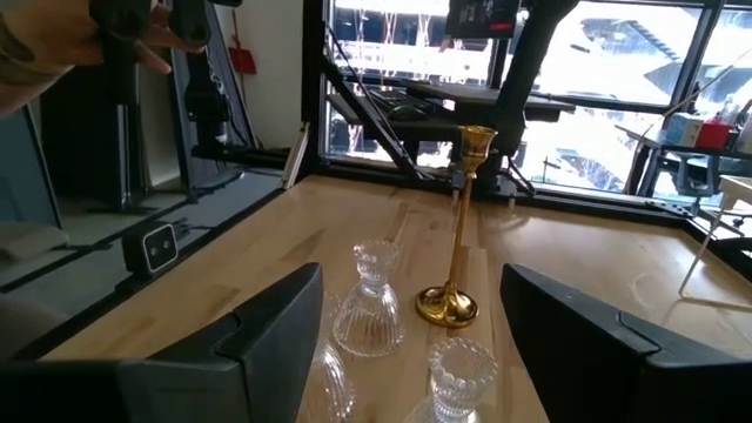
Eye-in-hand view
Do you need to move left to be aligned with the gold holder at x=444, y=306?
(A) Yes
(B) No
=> B
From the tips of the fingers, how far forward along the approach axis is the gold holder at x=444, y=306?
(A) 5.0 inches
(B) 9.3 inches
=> B
